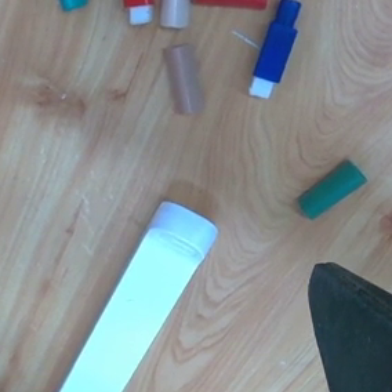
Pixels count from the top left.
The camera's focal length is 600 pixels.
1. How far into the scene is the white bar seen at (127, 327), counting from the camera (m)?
0.298m
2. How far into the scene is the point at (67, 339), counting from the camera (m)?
0.328m
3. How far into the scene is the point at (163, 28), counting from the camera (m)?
0.265m
